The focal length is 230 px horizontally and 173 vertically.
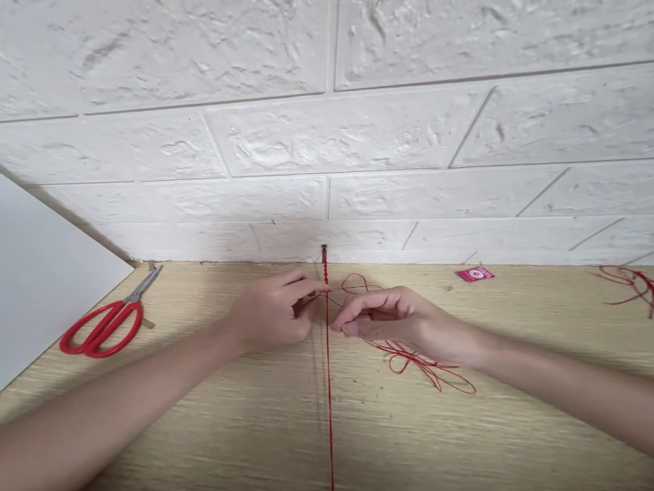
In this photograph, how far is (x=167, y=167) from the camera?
0.191m

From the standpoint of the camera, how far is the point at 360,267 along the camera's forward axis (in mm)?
356

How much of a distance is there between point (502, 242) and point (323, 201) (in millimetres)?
244

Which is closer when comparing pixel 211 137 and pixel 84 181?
pixel 211 137

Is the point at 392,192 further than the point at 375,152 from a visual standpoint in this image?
Yes

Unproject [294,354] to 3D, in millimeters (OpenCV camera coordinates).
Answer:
(-37, 161, 255)

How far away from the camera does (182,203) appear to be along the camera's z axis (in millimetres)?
235

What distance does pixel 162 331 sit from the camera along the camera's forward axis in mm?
263

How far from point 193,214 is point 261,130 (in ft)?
0.503

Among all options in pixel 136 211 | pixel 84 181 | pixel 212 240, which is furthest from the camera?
pixel 212 240

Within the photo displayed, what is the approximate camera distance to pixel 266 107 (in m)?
0.157

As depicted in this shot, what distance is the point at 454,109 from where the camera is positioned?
173mm

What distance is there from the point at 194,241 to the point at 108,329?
7.27 inches

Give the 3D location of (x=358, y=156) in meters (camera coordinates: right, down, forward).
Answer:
(0.026, -0.101, 0.200)

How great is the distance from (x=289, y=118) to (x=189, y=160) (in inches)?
4.04

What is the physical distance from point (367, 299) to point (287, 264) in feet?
0.518

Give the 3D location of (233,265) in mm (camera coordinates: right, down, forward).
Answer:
(-153, 44, 350)

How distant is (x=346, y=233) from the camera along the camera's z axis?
297 millimetres

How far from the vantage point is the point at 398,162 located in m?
0.210

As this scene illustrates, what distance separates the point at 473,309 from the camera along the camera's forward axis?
317mm

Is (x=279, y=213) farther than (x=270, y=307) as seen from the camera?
Yes

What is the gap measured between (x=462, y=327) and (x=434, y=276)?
136 millimetres

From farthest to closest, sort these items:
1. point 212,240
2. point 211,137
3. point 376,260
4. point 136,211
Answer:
point 376,260 → point 212,240 → point 136,211 → point 211,137
